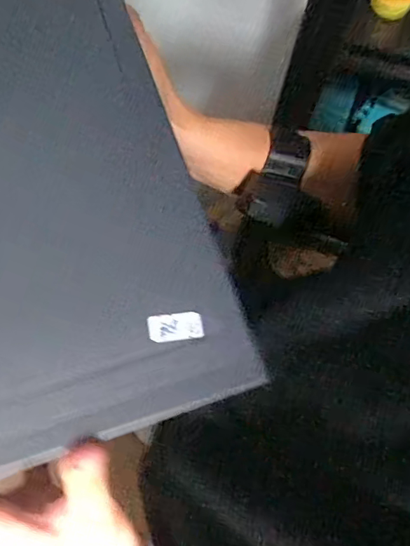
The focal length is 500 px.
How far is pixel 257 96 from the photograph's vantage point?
3.432 ft

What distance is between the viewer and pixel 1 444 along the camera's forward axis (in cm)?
22.6

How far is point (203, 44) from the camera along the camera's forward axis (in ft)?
3.139

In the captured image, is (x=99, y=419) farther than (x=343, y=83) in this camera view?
No

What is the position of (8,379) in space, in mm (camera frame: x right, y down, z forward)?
(-98, 53, 238)

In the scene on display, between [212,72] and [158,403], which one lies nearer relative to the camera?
[158,403]

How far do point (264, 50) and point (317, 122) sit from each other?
0.551 feet

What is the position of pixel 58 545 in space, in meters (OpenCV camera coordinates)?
(-0.077, 0.141, 0.250)

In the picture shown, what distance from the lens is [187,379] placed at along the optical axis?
0.831 feet

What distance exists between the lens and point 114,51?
0.299m

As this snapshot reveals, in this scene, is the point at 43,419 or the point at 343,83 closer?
the point at 43,419

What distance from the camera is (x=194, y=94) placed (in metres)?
1.048

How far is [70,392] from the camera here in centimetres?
24.0

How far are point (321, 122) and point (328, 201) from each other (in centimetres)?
56.6

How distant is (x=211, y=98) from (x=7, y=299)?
88.8cm

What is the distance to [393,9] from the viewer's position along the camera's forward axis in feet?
2.263

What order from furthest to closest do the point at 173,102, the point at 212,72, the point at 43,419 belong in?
the point at 212,72 → the point at 173,102 → the point at 43,419

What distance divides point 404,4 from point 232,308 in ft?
1.962

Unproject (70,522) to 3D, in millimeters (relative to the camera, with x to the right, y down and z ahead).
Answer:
(-70, 129, 250)

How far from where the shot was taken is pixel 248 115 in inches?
42.70

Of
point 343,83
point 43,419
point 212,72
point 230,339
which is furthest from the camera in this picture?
point 212,72

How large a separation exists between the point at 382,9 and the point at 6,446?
709 mm

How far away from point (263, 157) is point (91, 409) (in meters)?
0.277
